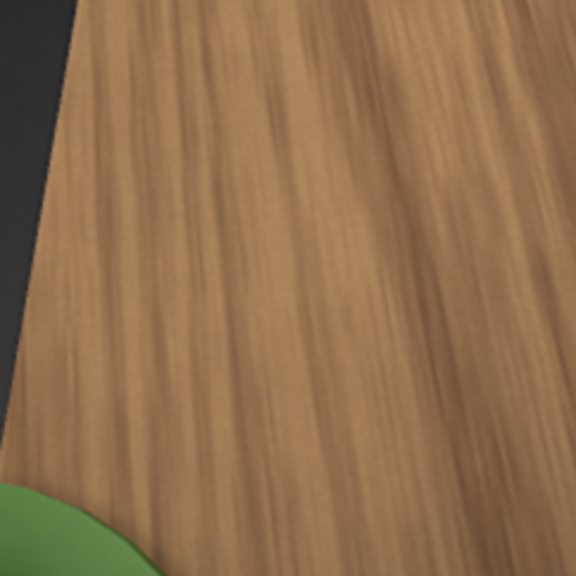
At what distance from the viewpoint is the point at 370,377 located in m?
0.138

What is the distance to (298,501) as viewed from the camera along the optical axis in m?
0.134

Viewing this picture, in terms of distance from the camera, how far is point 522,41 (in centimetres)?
15.1

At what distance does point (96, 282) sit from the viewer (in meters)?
0.150

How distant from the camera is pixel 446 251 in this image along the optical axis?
0.466 feet

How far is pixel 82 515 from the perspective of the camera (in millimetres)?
134

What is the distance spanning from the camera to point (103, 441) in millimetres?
142

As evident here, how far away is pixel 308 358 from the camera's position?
0.461 feet
